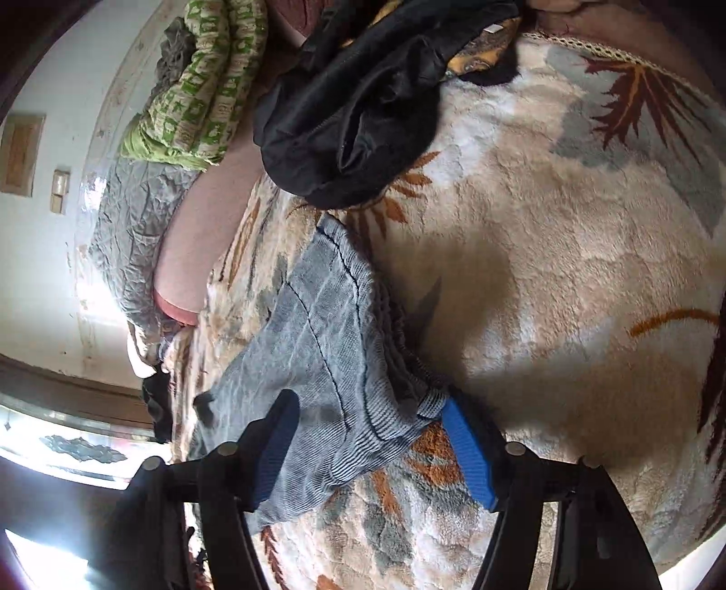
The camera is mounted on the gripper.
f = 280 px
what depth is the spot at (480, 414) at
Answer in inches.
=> Around 3.6 in.
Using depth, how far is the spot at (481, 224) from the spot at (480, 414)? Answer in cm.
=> Around 8.8 cm.
